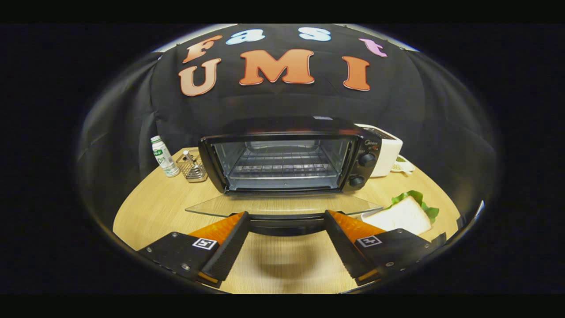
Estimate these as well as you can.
Is the point at (351, 135) more in the foreground than the point at (344, 230)? (yes/no)
No.
What's the range from the camera to the point at (233, 138)?
25.7 cm.
Is the point at (300, 89) nearer the camera than the point at (359, 236) is? (yes/no)
No.
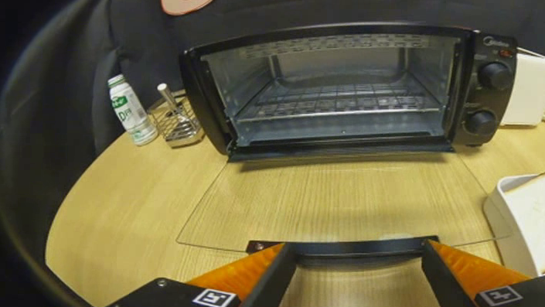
What's the range from the camera to the point at (497, 131)?
27.3 cm.
Is the point at (199, 47) nearer the camera than the point at (483, 74) is? (yes/no)
No.
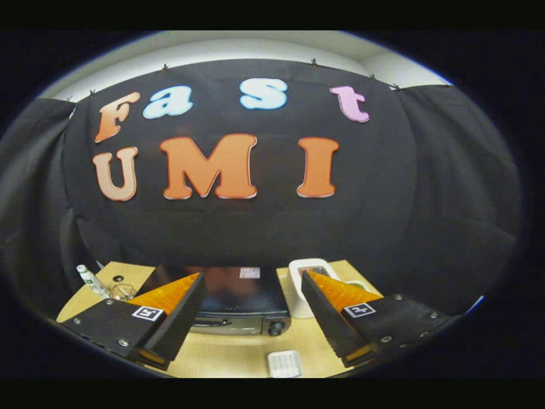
What's the range from the camera to the round knob located at (276, 327)?
36.1 cm.
Is the toaster oven located at (234, 303) nearer the camera than the point at (337, 160) is? (yes/no)
Yes.
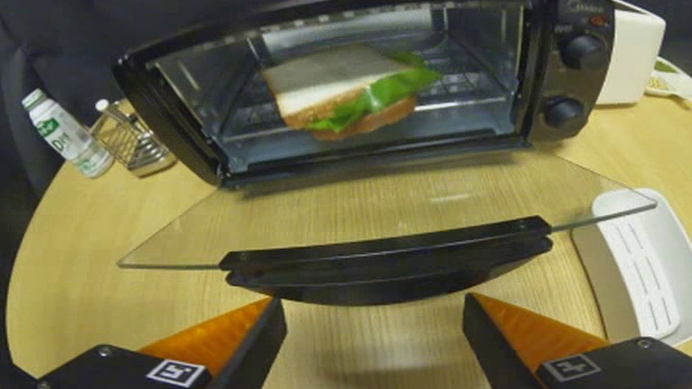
What's the range from the camera to the toaster oven door located at (322, 210)?
31.6 cm.
Is the point at (541, 373) nearer the camera than the white tray located at (654, 278) is? (yes/no)
Yes.
